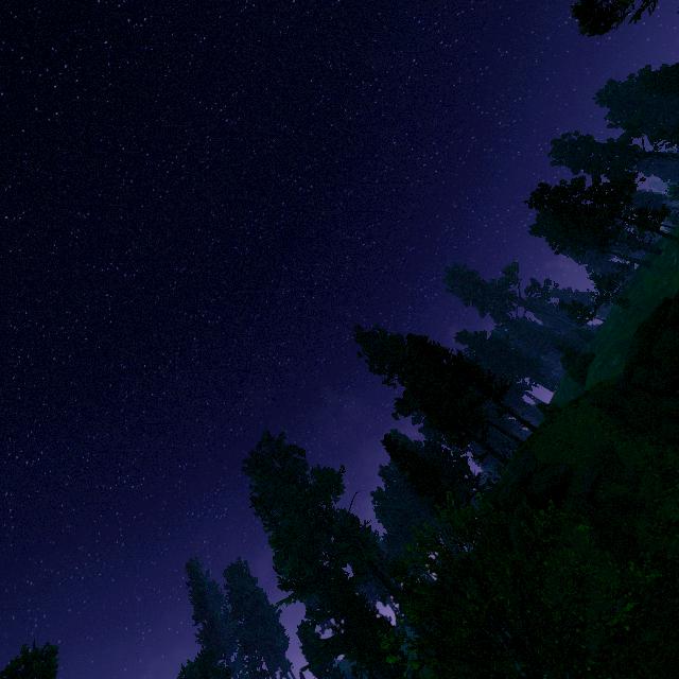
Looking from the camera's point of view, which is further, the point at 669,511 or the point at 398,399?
the point at 398,399

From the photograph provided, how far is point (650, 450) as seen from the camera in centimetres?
1988

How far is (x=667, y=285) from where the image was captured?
176 ft

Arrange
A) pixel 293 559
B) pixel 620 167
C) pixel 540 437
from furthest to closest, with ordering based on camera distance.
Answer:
1. pixel 620 167
2. pixel 293 559
3. pixel 540 437

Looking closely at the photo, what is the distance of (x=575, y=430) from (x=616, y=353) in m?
43.7

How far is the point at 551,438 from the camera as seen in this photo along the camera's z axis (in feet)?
86.4

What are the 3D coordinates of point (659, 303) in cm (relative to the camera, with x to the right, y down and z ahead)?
(2086, -232, 2214)

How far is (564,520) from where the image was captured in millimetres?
23062

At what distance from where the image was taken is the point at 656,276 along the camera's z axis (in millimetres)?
59406

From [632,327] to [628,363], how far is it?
4710 cm

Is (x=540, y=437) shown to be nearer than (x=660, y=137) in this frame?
Yes

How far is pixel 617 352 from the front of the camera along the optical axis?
56719 millimetres

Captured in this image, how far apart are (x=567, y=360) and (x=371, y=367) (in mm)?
45822

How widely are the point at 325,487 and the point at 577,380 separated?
56673mm

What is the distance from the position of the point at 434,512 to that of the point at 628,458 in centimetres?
6796

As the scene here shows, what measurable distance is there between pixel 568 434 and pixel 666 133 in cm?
8277

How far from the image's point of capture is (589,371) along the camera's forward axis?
63.7 m

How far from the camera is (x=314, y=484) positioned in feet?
230

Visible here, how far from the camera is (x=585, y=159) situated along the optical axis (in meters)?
79.9

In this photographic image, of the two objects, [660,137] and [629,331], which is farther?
[660,137]

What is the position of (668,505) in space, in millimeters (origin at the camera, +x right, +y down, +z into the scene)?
(17147, 8643, 17672)

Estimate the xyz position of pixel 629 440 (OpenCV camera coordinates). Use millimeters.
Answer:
(18055, 6304, 21125)

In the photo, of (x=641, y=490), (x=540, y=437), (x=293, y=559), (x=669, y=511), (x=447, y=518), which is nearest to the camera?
(x=447, y=518)
